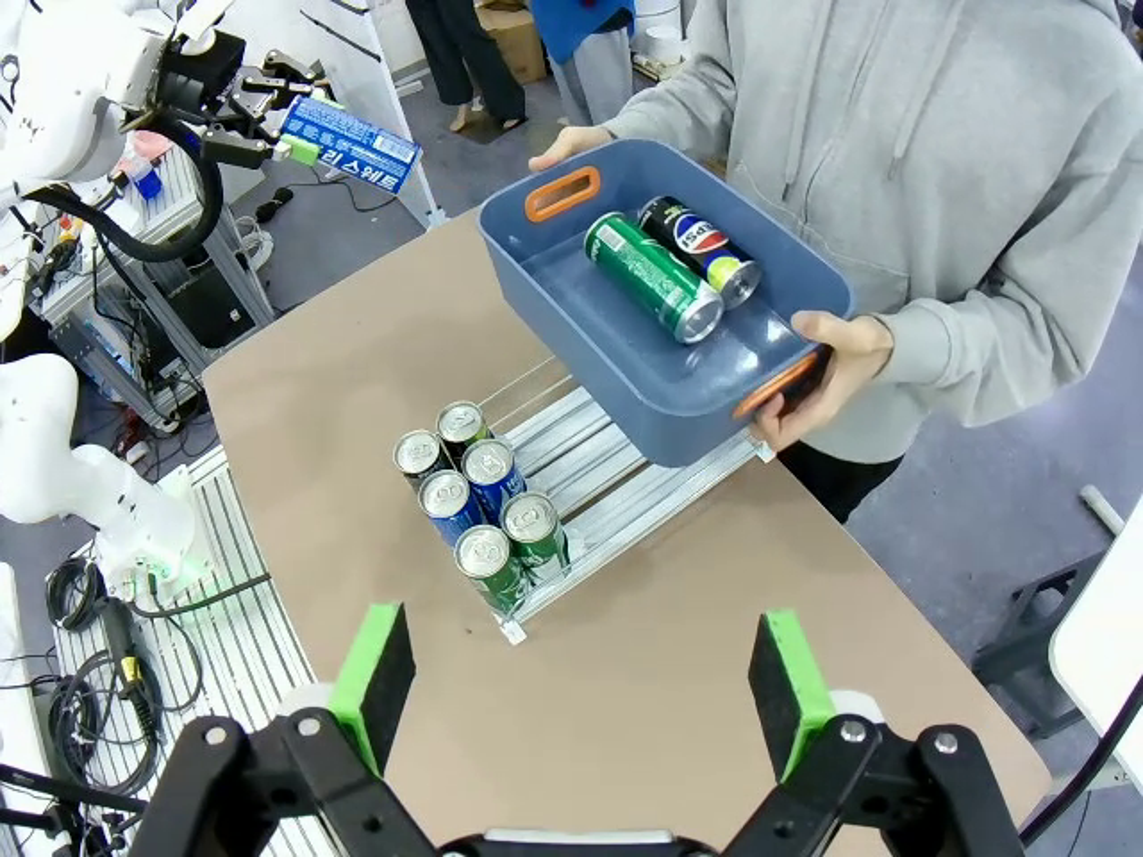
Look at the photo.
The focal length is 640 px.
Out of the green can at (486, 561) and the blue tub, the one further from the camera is the green can.
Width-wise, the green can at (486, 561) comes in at 0.05 metres.
